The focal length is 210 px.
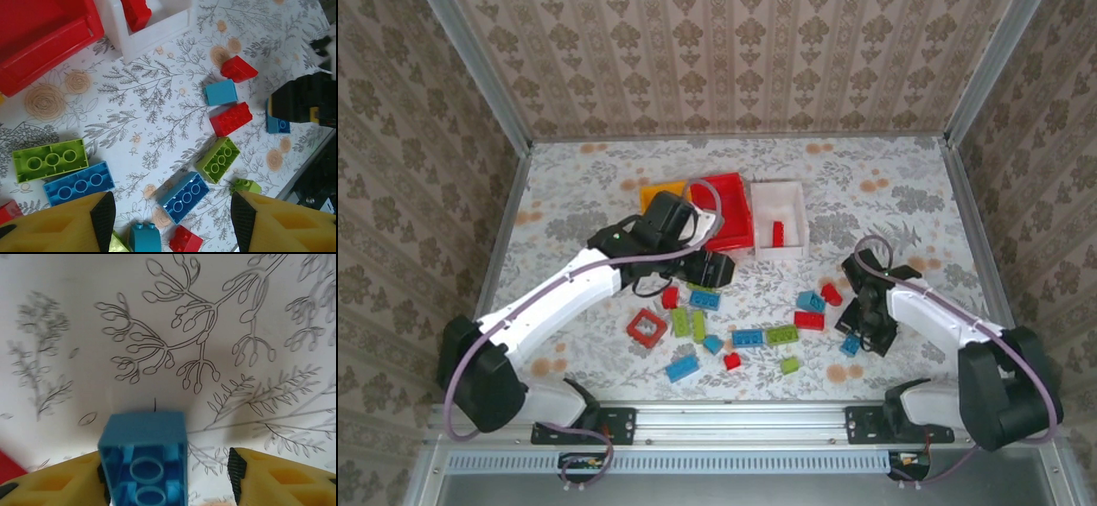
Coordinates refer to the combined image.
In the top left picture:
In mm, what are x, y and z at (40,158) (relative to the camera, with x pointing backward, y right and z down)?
(-203, -130, 32)

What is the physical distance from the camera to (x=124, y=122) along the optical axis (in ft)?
0.848

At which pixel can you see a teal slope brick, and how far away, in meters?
[144, 236], 0.233 meters

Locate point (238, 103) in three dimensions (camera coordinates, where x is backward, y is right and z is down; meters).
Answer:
(-0.337, 0.113, -0.038)

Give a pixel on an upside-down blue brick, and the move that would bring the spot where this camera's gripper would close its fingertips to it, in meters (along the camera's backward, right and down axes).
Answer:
[183,197], offset (-0.172, 0.017, 0.058)

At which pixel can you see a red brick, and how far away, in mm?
[184,240], 247 mm

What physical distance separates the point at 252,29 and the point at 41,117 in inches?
14.45

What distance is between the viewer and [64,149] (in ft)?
0.695

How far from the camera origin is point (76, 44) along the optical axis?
0.212 meters

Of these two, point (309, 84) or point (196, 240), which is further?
point (309, 84)

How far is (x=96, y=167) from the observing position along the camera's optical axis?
220 millimetres

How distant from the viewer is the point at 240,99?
0.341 m

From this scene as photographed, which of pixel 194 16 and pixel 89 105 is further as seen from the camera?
pixel 194 16

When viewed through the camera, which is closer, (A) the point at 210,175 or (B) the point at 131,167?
(B) the point at 131,167

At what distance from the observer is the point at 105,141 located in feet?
0.811

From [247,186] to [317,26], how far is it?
0.414 meters

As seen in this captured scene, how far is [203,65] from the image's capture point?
1.040ft

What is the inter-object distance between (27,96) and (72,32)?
86mm

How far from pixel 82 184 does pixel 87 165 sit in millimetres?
20

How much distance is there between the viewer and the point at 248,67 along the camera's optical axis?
0.312 meters
